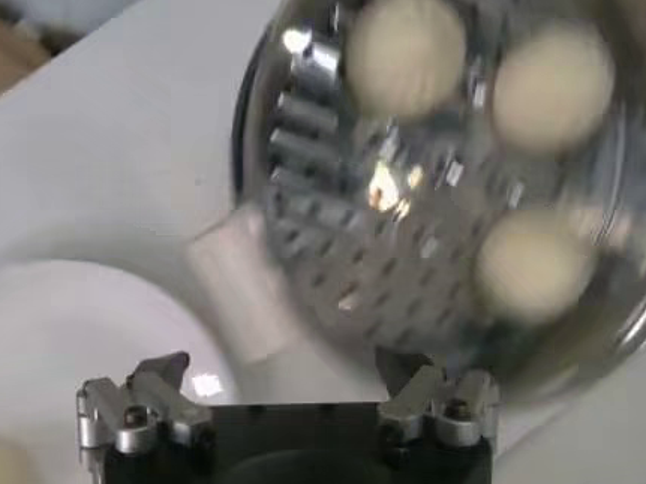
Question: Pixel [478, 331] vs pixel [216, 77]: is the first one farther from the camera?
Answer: no

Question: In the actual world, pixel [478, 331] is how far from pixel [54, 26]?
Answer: Estimated: 0.897 m.

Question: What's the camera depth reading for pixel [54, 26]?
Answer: Maybe 0.856 m.

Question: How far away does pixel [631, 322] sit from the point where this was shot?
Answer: Looks like 0.328 m.

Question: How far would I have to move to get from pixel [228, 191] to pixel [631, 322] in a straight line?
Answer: I'd say 0.332 m.

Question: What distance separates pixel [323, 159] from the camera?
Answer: Maybe 0.338 m.

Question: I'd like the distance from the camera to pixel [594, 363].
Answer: Depth: 0.317 m.

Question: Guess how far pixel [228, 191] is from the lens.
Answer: Roughly 0.470 m from the viewpoint.

